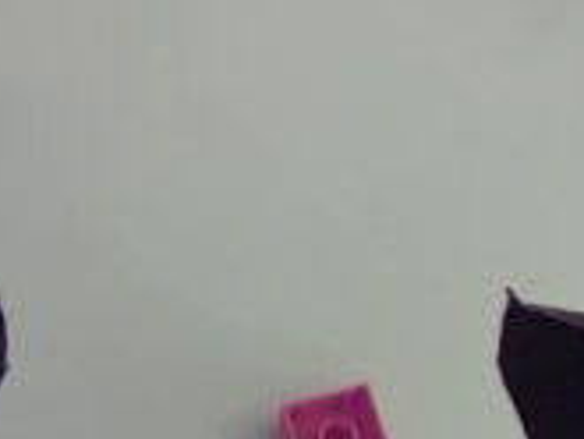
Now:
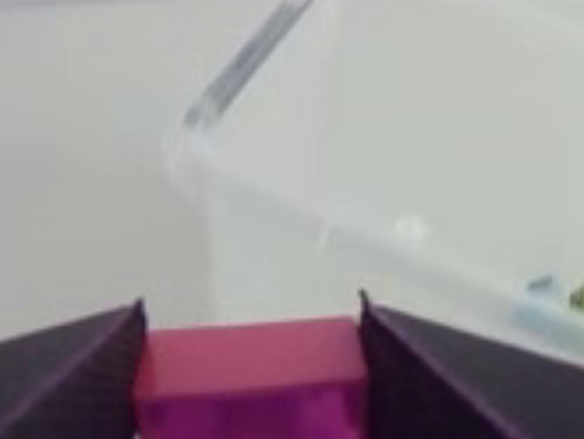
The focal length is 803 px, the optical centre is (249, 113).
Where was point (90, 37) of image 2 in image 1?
out of view
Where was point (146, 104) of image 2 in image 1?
out of view
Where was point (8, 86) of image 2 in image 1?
out of view
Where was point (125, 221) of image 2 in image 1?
out of view
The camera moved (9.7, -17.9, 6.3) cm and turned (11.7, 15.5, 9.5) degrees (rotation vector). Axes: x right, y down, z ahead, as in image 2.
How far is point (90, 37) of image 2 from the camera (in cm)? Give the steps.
Same point in image 1: out of view, so can't triangulate
Depth by eye ≈ 61.7 cm
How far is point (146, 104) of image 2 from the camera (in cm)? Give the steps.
Same point in image 1: out of view, so can't triangulate
Depth by eye ≈ 56.8 cm
